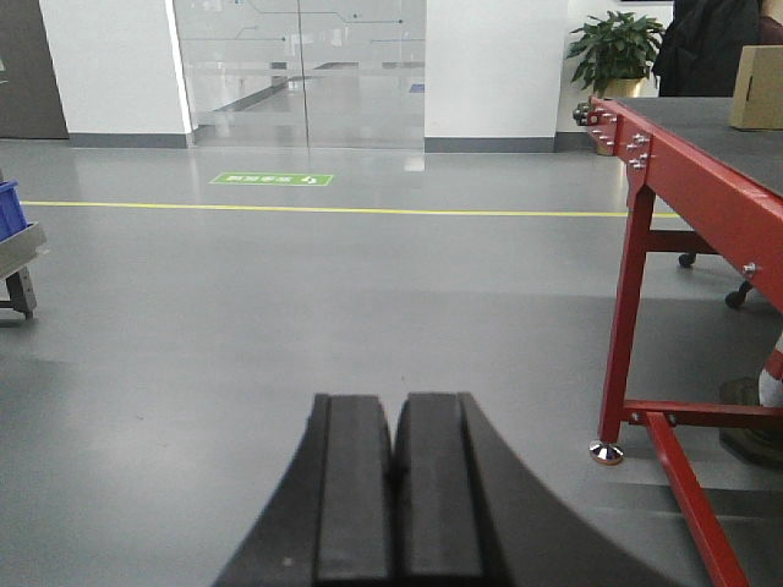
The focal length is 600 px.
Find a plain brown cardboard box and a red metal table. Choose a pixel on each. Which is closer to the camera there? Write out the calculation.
Plain brown cardboard box: pixel (759, 86), depth ~ 115.7 cm
Red metal table: pixel (691, 184), depth ~ 96.0 cm
Depths: 96.0 < 115.7
Answer: red metal table
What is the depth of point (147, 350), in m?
1.913
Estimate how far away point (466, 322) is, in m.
2.038
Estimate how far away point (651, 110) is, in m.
1.438
